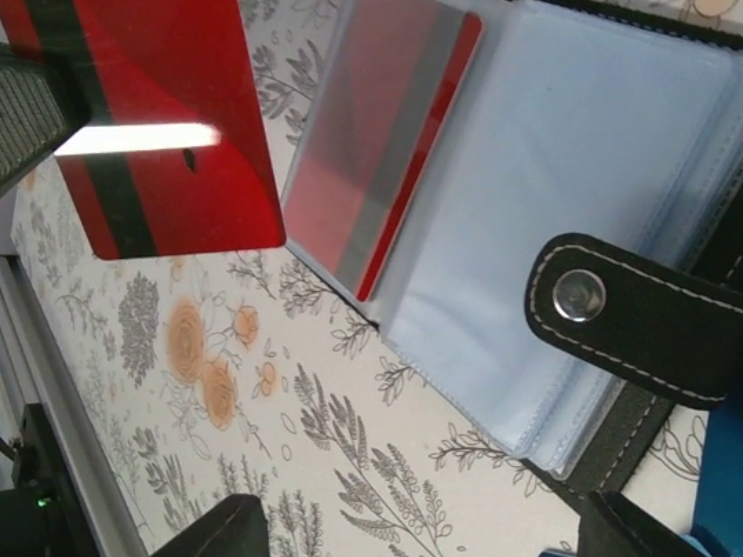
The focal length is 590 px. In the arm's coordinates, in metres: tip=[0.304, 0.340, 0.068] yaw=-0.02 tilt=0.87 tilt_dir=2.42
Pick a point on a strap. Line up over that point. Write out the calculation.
Strap: at (641, 319)
Going straight down, the gripper lands at: (593, 474)
Error right in the picture ~ 0.022 m
Error up in the picture ~ 0.033 m
Picture right, in the arm's axes = (cos(yaw), sin(yaw)) = (cos(-0.02), sin(-0.02)) = (1.000, -0.020)
Picture up, in the arm's axes = (-sin(yaw), cos(yaw)) = (0.020, 1.000)
Move = error right * picture right + error up * picture up = 0.022 * (1.000, -0.020) + 0.033 * (0.020, 1.000) = (0.023, 0.033) m
New position = tip + move = (0.304, 0.340) + (0.023, 0.033) = (0.327, 0.373) m
Distance to move = sqrt(0.023**2 + 0.033**2) = 0.040 m
Lined up to begin with (within 0.02 m)? 0.040 >= 0.02, so no
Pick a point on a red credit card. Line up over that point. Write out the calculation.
Red credit card: at (405, 46)
Going straight down, the gripper lands at: (593, 474)
Error right in the picture ~ -0.048 m
Error up in the picture ~ 0.114 m
Picture right, in the arm's axes = (cos(yaw), sin(yaw)) = (cos(-0.02), sin(-0.02)) = (1.000, -0.020)
Picture up, in the arm's axes = (-sin(yaw), cos(yaw)) = (0.020, 1.000)
Move = error right * picture right + error up * picture up = -0.048 * (1.000, -0.020) + 0.114 * (0.020, 1.000) = (-0.046, 0.115) m
New position = tip + move = (0.304, 0.340) + (-0.046, 0.115) = (0.258, 0.455) m
Distance to move = sqrt((-0.046)**2 + 0.115**2) = 0.124 m
Lined up to begin with (within 0.02 m)? 0.124 >= 0.02, so no
